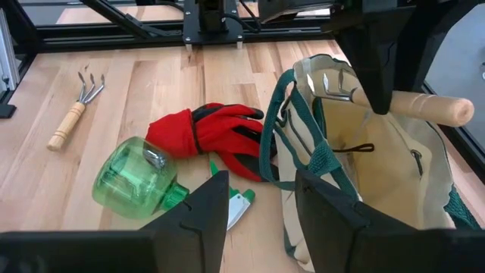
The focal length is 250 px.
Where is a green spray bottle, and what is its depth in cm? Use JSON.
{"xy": [137, 178], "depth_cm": 26.2}
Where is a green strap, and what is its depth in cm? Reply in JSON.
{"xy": [265, 149], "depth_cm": 26.9}
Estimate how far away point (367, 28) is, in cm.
15.7
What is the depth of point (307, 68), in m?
0.273
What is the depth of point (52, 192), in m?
0.319
